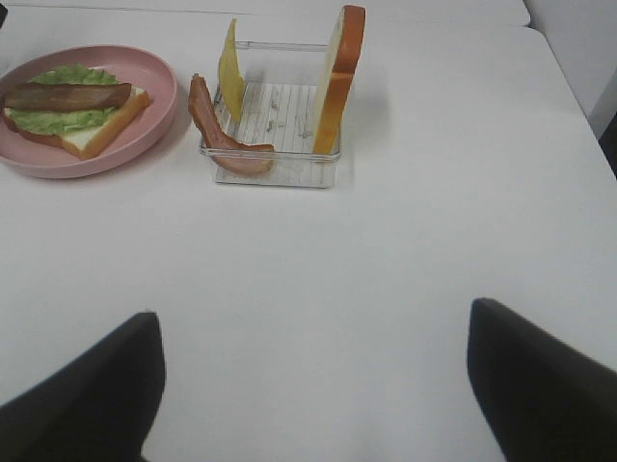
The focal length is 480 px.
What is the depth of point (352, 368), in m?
0.363
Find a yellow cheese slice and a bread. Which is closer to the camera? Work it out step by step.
Yellow cheese slice: pixel (229, 79), depth ~ 52.4 cm
Bread: pixel (345, 40), depth ~ 42.1 cm
Depths: 42.1 < 52.4
Closer to the camera: bread
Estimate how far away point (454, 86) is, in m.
0.591
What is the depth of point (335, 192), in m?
0.478
